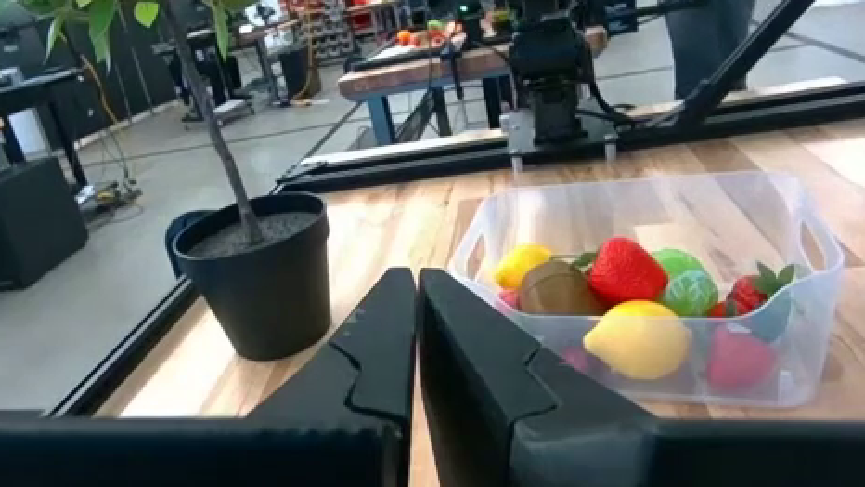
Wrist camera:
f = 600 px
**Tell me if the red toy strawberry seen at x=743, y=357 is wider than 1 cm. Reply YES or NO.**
YES

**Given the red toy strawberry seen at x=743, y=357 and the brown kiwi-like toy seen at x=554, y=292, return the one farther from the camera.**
brown kiwi-like toy

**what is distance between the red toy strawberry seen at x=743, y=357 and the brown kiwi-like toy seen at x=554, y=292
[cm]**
10.2

